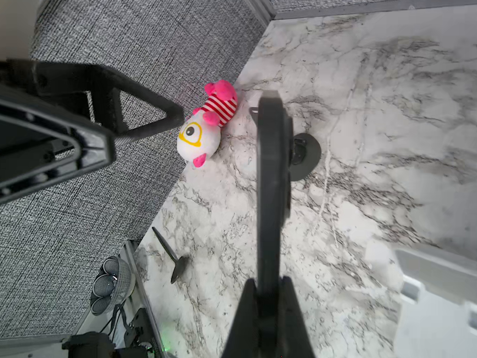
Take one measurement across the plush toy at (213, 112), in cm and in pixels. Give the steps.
Real span ≈ 18.7 cm
Edges: (186, 160), (230, 84)
Span in pixels = √((230 - 186)² + (160 - 84)²) = 88 px
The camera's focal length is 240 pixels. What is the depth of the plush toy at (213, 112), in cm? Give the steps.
Depth = focal length × real span / span in pixels = 240 × 18.7 / 88 = 51.0 cm
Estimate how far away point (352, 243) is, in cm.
30.9
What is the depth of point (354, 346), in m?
0.265
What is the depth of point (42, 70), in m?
0.149
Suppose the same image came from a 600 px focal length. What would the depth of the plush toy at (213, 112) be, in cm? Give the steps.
Depth = focal length × real span / span in pixels = 600 × 18.7 / 88 = 127.5 cm
